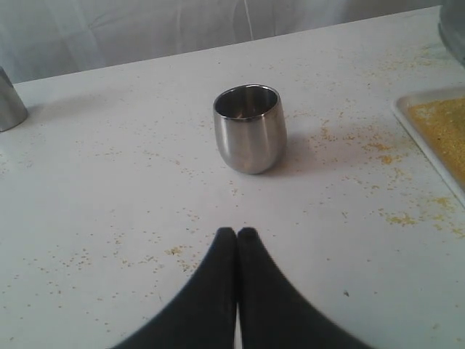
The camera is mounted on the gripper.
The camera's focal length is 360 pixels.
> is the small steel cup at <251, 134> too wide for a gripper opening of 20 centimetres?
no
> Find the tray at <401, 105> in the image. Is the small steel cup to the right or left of it?
left
